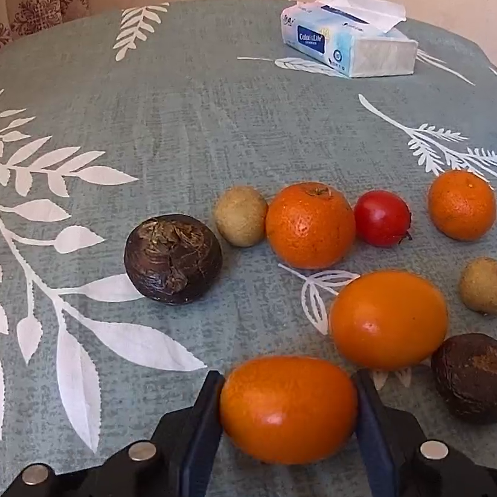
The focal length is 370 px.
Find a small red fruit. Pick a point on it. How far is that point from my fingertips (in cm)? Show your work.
Where the fingertips would meet: at (286, 382), depth ≈ 13.1 cm
Small red fruit: at (383, 217), depth ≈ 16.5 cm
Forward = object depth - fingertip depth = 16.5 - 13.1 = 3.4 cm
Right of the fingertips ≈ 4.4 cm
Down from the fingertips ≈ -6.6 cm
Total distance = √(forward² + right² + down²) = √(3.4² + 4.4² + (-6.6)²) = 8.6 cm
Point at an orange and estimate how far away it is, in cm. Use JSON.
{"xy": [286, 408], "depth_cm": 9.5}
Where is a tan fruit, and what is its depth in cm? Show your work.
Location: (239, 209)
Edge pixels: (240, 186), (240, 247)
Size in the image = 247 - 186 = 61 px
Actual size ≈ 2.7 cm
Depth = focal length × actual size / size in the image = 370 × 2.7 / 61 = 16.4 cm
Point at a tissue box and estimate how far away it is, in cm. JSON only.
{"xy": [330, 35], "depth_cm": 28.9}
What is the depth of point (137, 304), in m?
0.15
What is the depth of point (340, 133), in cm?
24.1
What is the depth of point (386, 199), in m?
0.17
